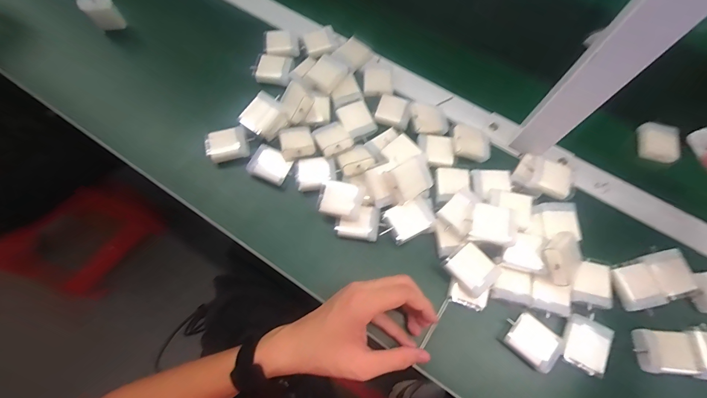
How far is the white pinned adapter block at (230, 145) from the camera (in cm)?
43.1
